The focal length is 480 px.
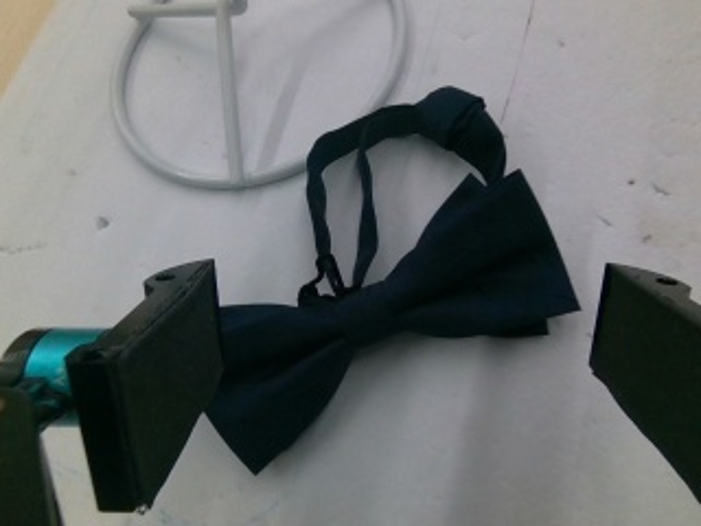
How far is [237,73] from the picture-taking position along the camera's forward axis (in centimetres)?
21.1

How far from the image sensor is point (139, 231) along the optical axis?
195 millimetres

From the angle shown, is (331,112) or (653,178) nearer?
(653,178)

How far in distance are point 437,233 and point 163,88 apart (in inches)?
6.07

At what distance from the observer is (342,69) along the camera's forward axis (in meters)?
0.199

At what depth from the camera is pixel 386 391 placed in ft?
0.504

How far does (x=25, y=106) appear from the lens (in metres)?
0.233

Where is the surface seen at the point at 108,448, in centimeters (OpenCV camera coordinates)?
(-3.2, 2.5, 6.3)

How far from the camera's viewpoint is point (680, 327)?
2.86 inches

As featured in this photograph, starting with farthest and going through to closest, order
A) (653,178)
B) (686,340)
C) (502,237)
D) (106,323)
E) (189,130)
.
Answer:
(189,130), (106,323), (653,178), (502,237), (686,340)

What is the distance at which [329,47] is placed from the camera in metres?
0.205

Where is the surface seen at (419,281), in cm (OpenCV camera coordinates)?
(2.0, 0.5, 14.0)

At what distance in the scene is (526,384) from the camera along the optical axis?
0.145 m

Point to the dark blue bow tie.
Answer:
(410, 305)

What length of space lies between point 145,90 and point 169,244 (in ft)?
0.265

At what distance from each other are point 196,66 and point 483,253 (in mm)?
160

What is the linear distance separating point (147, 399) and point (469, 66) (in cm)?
17.0

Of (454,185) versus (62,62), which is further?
(62,62)
